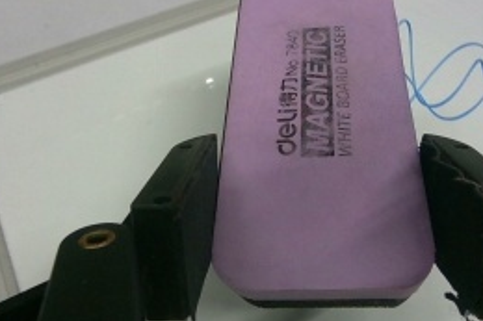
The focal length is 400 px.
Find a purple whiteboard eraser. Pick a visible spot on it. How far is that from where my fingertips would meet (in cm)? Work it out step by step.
Where the fingertips would meet: at (314, 179), depth ≈ 11.4 cm
Purple whiteboard eraser: at (326, 242), depth ≈ 8.9 cm
Ahead = object depth - fingertip depth = 8.9 - 11.4 = -2.5 cm
Right of the fingertips ≈ 0.0 cm
Down from the fingertips ≈ 1.2 cm
Distance = √(ahead² + right² + down²) = √((-2.5)² + 0.0² + 1.2²) = 2.8 cm
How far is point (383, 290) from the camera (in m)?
0.084
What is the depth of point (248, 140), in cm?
10.3
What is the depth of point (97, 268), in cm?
6.1
